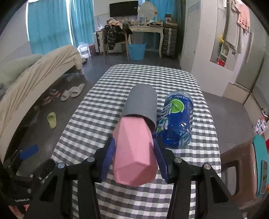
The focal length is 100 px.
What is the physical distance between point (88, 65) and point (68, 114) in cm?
133.6

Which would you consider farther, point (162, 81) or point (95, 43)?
point (95, 43)

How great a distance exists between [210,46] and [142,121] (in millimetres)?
1234

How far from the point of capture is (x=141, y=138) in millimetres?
125

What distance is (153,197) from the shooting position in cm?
13.4

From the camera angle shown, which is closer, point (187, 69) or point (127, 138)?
point (127, 138)

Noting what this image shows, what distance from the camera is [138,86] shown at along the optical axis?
230 millimetres

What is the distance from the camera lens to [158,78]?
37.6 cm

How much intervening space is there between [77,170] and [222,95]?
1.74 meters

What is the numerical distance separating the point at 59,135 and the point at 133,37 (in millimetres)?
2570

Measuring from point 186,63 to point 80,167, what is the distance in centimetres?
166.3

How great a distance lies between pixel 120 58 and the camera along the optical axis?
1981 mm

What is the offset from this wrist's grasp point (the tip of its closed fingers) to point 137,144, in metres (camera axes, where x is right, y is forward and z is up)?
(0.002, -0.014, 0.001)

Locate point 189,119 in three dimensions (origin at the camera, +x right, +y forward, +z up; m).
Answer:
(0.099, 0.169, -0.012)

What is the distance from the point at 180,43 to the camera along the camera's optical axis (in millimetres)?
1708

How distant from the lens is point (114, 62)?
180.3 centimetres

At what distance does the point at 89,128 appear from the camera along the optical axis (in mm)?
236

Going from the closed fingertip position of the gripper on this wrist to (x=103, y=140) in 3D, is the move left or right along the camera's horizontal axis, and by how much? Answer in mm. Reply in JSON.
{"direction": "left", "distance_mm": 70}

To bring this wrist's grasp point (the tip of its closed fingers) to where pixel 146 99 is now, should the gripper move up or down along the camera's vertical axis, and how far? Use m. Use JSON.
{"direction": "up", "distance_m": 0.062}

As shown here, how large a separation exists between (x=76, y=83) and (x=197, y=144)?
1648 millimetres

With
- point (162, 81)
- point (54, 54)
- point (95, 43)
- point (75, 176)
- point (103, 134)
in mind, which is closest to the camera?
point (75, 176)

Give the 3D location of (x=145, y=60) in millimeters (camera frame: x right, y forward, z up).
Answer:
(217, 1866, 1052)

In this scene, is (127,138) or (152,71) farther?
(152,71)

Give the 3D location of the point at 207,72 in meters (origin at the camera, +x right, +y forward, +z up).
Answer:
(0.893, 0.965, 0.489)

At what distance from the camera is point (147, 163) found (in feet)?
0.32

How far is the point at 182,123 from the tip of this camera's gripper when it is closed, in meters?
0.09

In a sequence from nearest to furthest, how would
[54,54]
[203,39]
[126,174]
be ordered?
[126,174], [203,39], [54,54]
